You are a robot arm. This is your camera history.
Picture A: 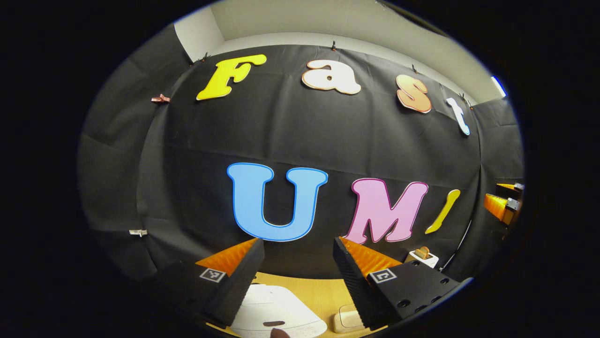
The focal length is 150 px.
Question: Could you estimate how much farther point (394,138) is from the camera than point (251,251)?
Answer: 0.359 meters

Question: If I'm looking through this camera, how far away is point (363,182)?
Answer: 0.465 meters

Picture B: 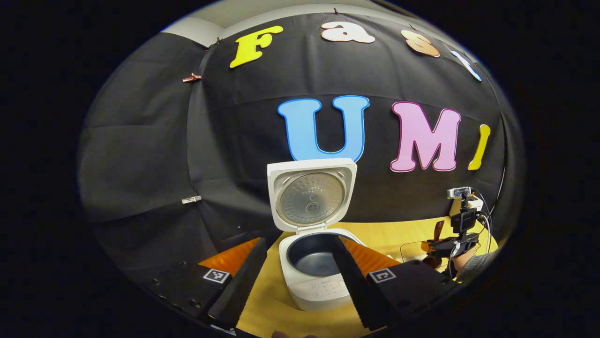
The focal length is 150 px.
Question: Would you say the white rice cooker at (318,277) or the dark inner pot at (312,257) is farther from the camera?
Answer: the dark inner pot

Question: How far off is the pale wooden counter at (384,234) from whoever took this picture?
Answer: 0.503 meters

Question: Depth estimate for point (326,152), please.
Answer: 0.537 meters

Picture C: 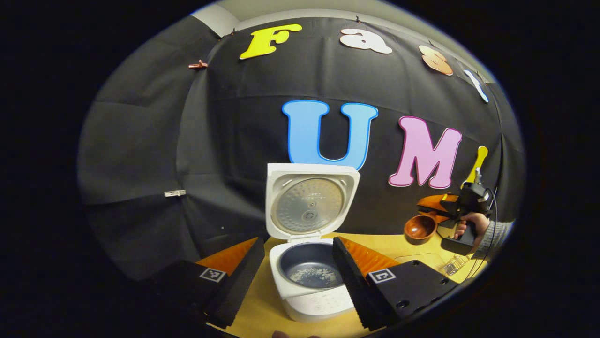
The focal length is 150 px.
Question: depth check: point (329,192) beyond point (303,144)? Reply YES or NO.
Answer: NO

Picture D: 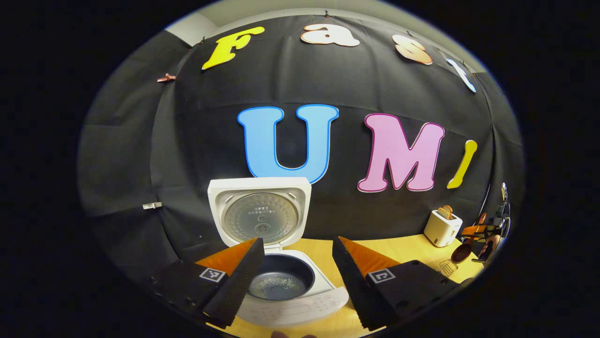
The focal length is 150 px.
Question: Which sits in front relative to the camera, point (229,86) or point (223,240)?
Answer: point (223,240)

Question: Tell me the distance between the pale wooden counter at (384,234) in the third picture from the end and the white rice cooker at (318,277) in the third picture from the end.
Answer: 0.389 meters

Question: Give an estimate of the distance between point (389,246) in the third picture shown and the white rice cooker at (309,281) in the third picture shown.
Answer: 0.415 meters

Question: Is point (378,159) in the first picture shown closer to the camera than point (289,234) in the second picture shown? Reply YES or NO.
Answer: YES

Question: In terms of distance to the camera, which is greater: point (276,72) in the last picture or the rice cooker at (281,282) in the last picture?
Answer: point (276,72) in the last picture

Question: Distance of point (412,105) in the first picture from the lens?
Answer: 0.453 meters

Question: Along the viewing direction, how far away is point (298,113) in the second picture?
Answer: 0.514 meters

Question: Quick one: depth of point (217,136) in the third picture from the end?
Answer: 0.633 meters

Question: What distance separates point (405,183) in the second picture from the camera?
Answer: 0.495 meters

